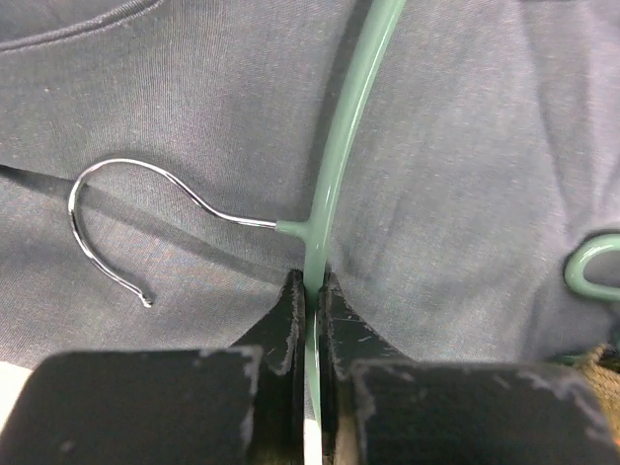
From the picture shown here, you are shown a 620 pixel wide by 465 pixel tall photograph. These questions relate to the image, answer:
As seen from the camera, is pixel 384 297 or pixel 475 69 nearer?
pixel 475 69

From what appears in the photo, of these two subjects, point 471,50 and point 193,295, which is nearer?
point 471,50

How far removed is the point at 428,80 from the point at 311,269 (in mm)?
73

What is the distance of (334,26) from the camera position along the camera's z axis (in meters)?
0.115

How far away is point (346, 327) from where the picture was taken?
3.63 inches

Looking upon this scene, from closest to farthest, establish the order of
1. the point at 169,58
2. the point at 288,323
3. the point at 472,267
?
the point at 288,323 < the point at 169,58 < the point at 472,267

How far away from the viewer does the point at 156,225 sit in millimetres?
140

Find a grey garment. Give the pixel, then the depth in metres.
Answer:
[486, 144], 0.130 metres

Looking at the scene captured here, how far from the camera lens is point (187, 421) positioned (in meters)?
0.030

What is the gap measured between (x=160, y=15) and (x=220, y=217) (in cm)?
6.5

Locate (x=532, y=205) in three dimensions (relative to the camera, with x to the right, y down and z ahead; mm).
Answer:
(79, -9, 136)

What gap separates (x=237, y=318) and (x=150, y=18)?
0.344 ft

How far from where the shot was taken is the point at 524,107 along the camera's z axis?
0.127 meters

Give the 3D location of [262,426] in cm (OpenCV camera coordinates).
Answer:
(-0.5, 2.0, 3.9)

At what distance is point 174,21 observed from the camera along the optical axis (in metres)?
0.114

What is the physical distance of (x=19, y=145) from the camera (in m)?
0.123

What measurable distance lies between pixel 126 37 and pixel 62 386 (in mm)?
115

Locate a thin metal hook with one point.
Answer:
(73, 203)

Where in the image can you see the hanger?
[340, 144]

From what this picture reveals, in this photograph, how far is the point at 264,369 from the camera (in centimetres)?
3.8
